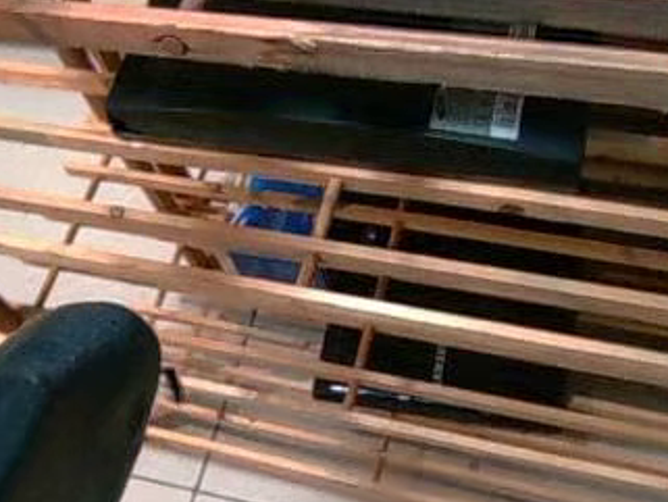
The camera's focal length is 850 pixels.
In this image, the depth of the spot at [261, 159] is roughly 43.8 cm.
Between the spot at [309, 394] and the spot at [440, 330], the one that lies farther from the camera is the spot at [309, 394].
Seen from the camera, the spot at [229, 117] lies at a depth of 43.0 cm.
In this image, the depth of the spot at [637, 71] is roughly 21.7 cm.
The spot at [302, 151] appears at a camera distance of 42.5 cm.
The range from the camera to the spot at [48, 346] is 7.9 cm.
